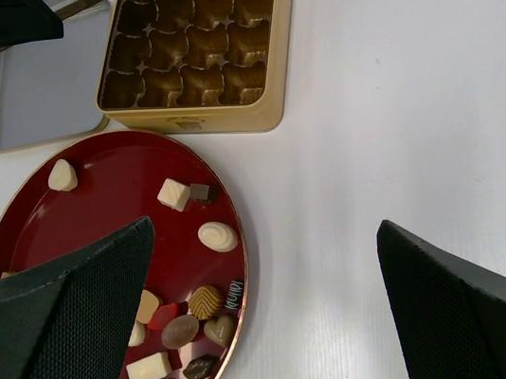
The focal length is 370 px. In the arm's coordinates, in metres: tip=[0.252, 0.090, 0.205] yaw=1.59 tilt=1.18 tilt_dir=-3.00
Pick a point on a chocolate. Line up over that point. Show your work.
Chocolate: at (200, 368)
Spot straight below the gripper: (330, 262)
Error right in the image ≈ -0.114 m
Error up in the image ≈ -0.089 m
Image right, in the arm's axes = (cos(yaw), sin(yaw)) = (cos(1.59), sin(1.59)) = (-0.019, 1.000)
Image up, in the arm's axes = (-sin(yaw), cos(yaw)) = (-1.000, -0.019)
Move = error right × image right + error up × image up = -0.114 × (-0.019, 1.000) + (-0.089) × (-1.000, -0.019) = (0.091, -0.112) m
New position = tip + move = (0.252, 0.090) + (0.091, -0.112) = (0.343, -0.022) m
Length of the move = √(0.091² + (-0.112)²) = 0.144 m
Lined up already (within 0.02 m)? 0.144 ≥ 0.02, so no
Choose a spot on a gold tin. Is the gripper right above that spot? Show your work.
Gold tin: at (196, 58)
Spot straight below the gripper: (330, 262)
Error right in the image ≈ -0.125 m
Error up in the image ≈ 0.209 m
Image right, in the arm's axes = (cos(yaw), sin(yaw)) = (cos(1.59), sin(1.59)) = (-0.019, 1.000)
Image up, in the arm's axes = (-sin(yaw), cos(yaw)) = (-1.000, -0.019)
Move = error right × image right + error up × image up = -0.125 × (-0.019, 1.000) + 0.209 × (-1.000, -0.019) = (-0.207, -0.129) m
New position = tip + move = (0.252, 0.090) + (-0.207, -0.129) = (0.045, -0.039) m
Length of the move = √((-0.207)² + (-0.129)²) = 0.244 m
Lined up (within 0.02 m)? 0.244 ≥ 0.02, so no
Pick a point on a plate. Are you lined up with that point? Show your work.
Plate: at (122, 167)
Spot straight below the gripper: (330, 262)
Error right in the image ≈ -0.220 m
Error up in the image ≈ 0.105 m
Image right, in the arm's axes = (cos(yaw), sin(yaw)) = (cos(1.59), sin(1.59)) = (-0.019, 1.000)
Image up, in the arm's axes = (-sin(yaw), cos(yaw)) = (-1.000, -0.019)
Move = error right × image right + error up × image up = -0.220 × (-0.019, 1.000) + 0.105 × (-1.000, -0.019) = (-0.101, -0.222) m
New position = tip + move = (0.252, 0.090) + (-0.101, -0.222) = (0.151, -0.132) m
Length of the move = √((-0.101)² + (-0.222)²) = 0.244 m
Lined up (within 0.02 m)? 0.244 ≥ 0.02, so no
